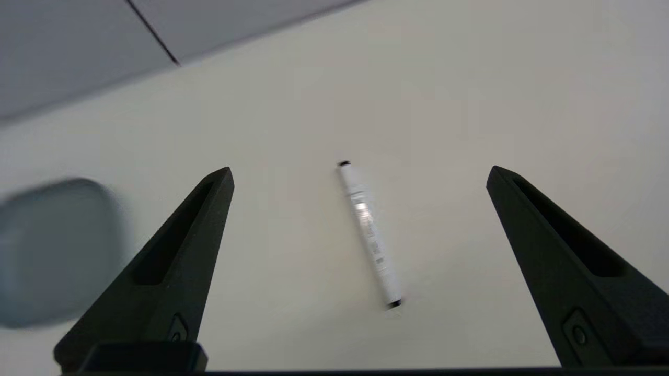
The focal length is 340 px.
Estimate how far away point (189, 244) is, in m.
0.081
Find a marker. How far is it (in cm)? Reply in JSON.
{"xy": [368, 233], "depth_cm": 35.1}
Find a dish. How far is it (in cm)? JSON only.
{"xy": [53, 250], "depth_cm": 34.1}
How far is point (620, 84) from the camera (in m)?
0.394
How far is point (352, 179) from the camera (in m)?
0.367
